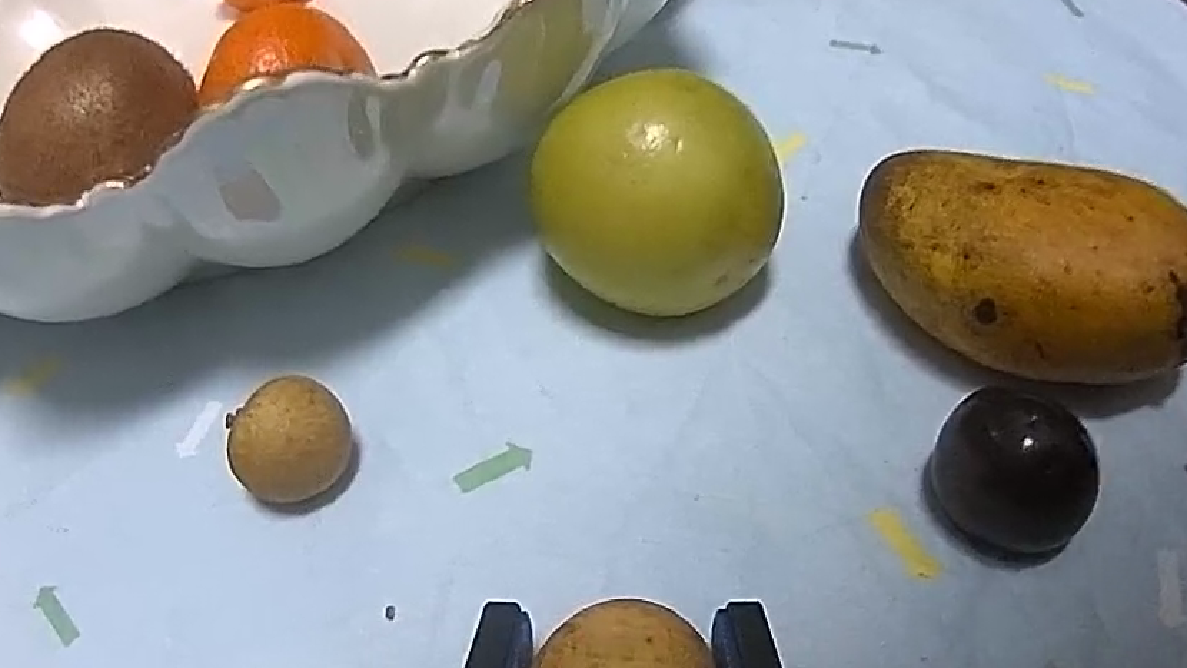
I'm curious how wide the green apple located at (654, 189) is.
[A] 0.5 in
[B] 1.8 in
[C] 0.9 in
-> [B] 1.8 in
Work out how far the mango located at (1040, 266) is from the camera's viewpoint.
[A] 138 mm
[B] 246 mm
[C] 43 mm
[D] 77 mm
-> [A] 138 mm
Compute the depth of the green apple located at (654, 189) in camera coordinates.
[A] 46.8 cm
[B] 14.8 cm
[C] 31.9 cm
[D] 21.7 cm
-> [B] 14.8 cm
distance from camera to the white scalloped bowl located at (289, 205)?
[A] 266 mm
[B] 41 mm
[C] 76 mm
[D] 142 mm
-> [D] 142 mm
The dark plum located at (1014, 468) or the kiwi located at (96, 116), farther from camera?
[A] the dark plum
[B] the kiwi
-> [B] the kiwi
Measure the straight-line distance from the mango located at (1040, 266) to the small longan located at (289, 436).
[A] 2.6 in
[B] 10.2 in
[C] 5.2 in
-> [C] 5.2 in
